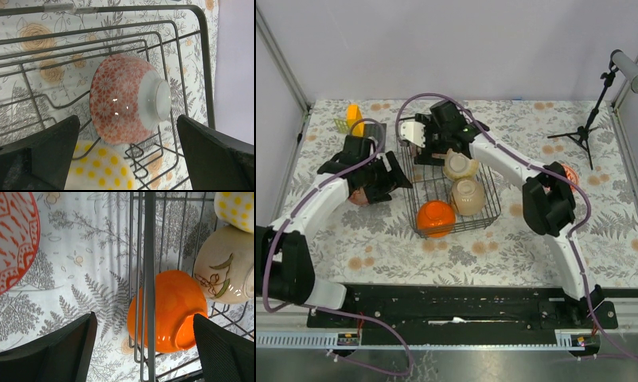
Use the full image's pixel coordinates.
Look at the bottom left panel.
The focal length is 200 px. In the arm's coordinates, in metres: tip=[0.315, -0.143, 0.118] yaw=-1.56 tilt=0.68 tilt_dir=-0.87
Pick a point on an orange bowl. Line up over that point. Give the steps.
Orange bowl: pixel (167, 309)
Spot straight below the gripper: (95, 271)
Error right in the image ≈ 0.054 m
Error up in the image ≈ -0.032 m
Image right, in the arm's axes = (cos(yaw), sin(yaw)) = (cos(-1.56), sin(-1.56)) = (0.011, -1.000)
Image up, in the arm's axes = (-sin(yaw), cos(yaw)) = (1.000, 0.011)
Move = error right × image right + error up × image up = 0.054 × (0.011, -1.000) + (-0.032) × (1.000, 0.011) = (-0.031, -0.054) m
Goal = tip + move = (0.315, -0.143) + (-0.031, -0.054) = (0.284, -0.197) m
Distance to move = √((-0.031)² + (-0.054)²) = 0.062 m
Lined up to begin with (within 0.02 m)? 0.062 ≥ 0.02, so no
